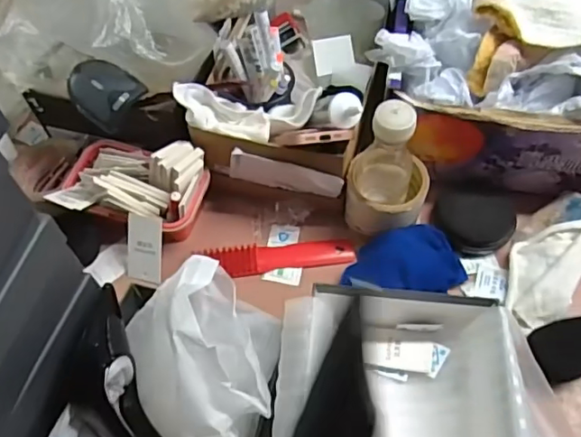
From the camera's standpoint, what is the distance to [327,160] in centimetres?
60.0

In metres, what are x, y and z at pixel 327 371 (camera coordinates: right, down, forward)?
(0.019, 0.081, 0.291)

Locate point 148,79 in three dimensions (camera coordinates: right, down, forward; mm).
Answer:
(-162, -158, 629)

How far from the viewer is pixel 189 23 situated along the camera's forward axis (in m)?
0.64

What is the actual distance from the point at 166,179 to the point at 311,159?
0.17 m

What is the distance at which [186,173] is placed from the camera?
24.21 inches

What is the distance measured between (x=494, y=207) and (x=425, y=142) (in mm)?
110

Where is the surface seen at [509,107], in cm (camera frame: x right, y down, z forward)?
(22.9, -11.6, 57.6)

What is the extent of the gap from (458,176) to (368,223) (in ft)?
0.46

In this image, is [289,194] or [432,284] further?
[289,194]

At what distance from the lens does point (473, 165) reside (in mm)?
650

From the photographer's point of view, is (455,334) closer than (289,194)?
Yes

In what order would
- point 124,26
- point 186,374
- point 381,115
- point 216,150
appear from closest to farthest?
point 186,374 < point 381,115 < point 124,26 < point 216,150

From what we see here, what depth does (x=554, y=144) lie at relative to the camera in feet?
1.93

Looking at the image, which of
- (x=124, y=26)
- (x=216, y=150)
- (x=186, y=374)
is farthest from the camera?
(x=216, y=150)

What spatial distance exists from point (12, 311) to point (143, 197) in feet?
0.71

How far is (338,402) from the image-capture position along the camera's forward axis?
0.935 ft

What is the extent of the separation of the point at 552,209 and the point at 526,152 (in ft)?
0.27

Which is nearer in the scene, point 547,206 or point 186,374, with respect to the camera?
point 186,374

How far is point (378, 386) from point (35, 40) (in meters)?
0.58

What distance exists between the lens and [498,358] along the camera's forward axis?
1.582 feet

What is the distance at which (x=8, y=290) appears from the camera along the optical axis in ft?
1.45

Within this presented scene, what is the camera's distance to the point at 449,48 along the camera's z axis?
1.955 feet
